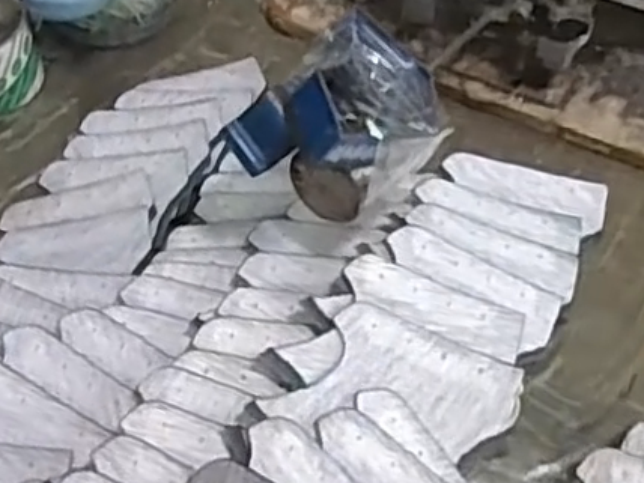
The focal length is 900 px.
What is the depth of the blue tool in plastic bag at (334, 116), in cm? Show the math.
Opposite edges: (247, 175), (395, 39)
Physical size ≈ 11.2 cm
Apparent size = √((395 − 247)² + (175 − 39)²) = 201 px
Depth = focal length × physical size ÷ apparent size = 900 × 11.2 ÷ 201 = 50.1 cm
